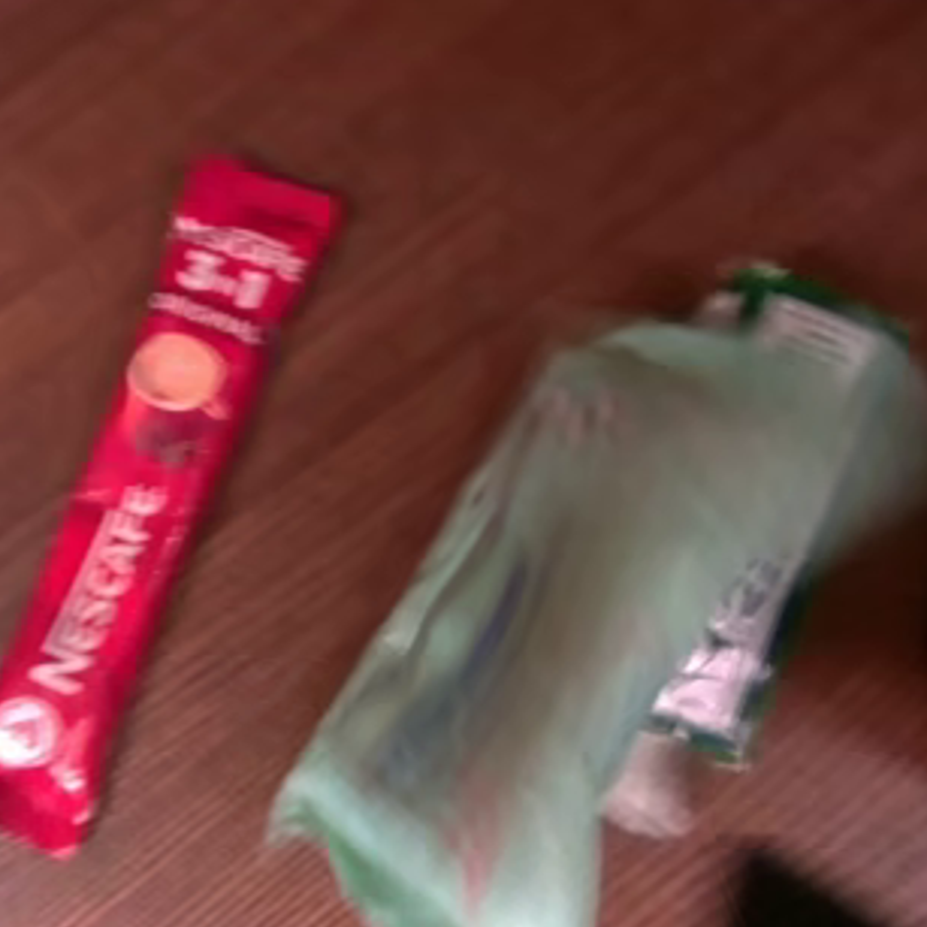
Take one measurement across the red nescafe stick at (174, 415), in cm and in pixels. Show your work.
Real size ≈ 15.7 cm
Edge pixels: (4, 828), (272, 178)
Apparent size = √((272 - 4)² + (828 - 178)²) = 703 px
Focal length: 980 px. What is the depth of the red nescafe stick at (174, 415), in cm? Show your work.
Distance from the camera = focal length · real size / apparent size = 980 · 15.7 / 703 = 21.9 cm
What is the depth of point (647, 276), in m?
0.22
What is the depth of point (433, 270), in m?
0.23
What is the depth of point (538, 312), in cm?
22.4
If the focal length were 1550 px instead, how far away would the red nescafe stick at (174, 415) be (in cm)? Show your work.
Distance from the camera = focal length · real size / apparent size = 1550 · 15.7 / 703 = 34.6 cm
